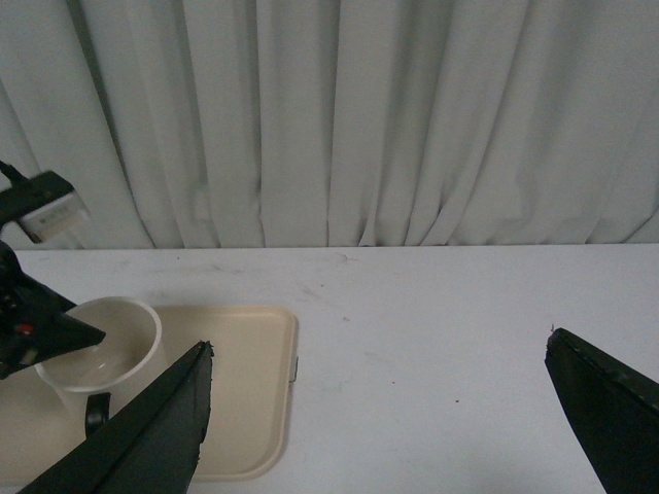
The surface at (363, 37) or the surface at (609, 156), farther from camera? Answer: The surface at (609, 156).
From the camera, how far is the surface at (8, 86)? I need it in meters. Roughly is fine. Answer: 0.49 m.
What's the camera depth reading for the surface at (434, 48)? I need it in meters. Roughly is fine. Answer: 0.49 m.
What's the distance from my viewpoint to the surface at (93, 133)? I need it in meters. Roughly is fine. Answer: 0.52 m.
depth from camera for the surface at (443, 149)
I need it in meters. Roughly is fine. Answer: 0.54 m.
what depth is the surface at (301, 107) at
I need it in meters. Roughly is fine. Answer: 0.51 m.
